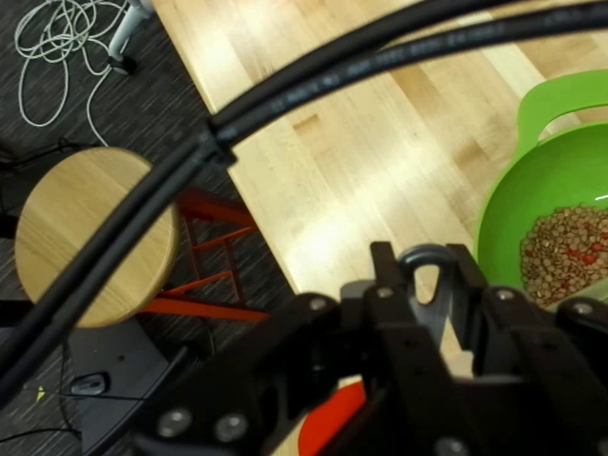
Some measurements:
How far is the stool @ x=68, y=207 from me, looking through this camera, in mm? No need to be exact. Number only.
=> 939
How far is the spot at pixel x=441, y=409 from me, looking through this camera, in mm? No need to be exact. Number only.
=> 75
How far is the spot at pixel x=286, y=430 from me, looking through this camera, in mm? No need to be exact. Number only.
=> 105
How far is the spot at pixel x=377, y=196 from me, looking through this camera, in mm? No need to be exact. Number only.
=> 424
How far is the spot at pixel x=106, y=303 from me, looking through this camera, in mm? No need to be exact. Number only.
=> 881
